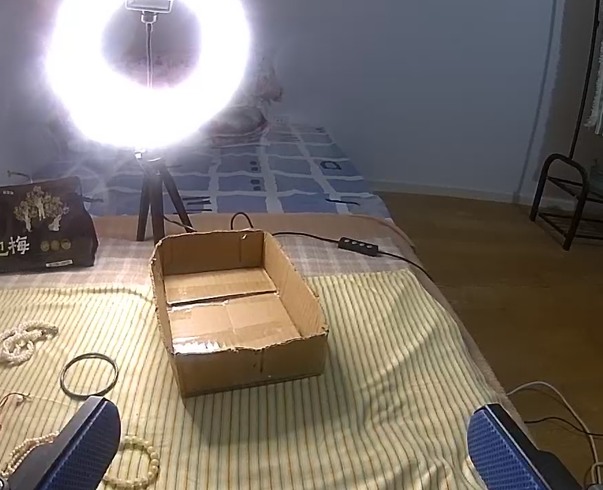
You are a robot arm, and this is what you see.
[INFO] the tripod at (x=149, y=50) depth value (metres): 0.515
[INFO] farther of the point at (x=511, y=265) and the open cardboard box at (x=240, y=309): point at (x=511, y=265)
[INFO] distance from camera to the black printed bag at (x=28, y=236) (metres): 0.574
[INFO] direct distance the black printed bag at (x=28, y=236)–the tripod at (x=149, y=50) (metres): 0.347
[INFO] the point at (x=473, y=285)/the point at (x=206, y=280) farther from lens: point at (x=473, y=285)
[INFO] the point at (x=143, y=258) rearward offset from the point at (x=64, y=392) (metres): 0.274
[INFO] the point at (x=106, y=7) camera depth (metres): 0.475
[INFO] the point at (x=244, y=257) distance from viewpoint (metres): 0.638
